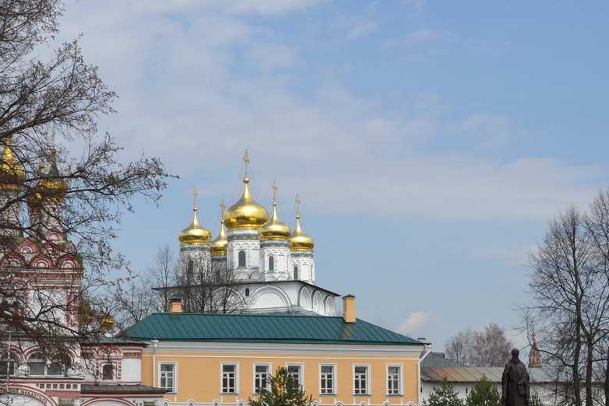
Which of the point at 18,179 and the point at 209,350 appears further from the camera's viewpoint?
the point at 209,350

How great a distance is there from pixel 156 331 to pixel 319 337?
8871 mm

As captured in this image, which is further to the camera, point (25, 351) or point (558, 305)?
point (558, 305)

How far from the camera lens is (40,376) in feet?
167

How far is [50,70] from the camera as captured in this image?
67.0 ft

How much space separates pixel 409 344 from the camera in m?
61.6

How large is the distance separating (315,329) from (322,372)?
2806mm

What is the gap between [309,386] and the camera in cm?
5998

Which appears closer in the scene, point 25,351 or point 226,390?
point 25,351

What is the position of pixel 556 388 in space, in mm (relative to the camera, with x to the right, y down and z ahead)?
(10476, 7730, 46864)

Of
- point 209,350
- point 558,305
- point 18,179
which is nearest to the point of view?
point 18,179

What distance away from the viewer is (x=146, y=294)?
76.7 meters

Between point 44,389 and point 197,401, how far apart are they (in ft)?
32.6

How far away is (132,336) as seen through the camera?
57.3 meters

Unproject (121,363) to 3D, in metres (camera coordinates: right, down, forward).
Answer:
(-9.06, 7.94, 55.17)

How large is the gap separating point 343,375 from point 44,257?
4068 cm

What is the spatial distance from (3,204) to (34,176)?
763mm

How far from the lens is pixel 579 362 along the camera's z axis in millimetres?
41681

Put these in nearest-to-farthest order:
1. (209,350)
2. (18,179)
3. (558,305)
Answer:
(18,179) → (558,305) → (209,350)

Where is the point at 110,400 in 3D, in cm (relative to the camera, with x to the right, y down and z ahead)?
(-944, 963, 5450)

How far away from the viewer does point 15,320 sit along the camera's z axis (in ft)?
64.1

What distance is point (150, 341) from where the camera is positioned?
189 feet

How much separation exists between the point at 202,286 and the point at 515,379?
51.1 meters
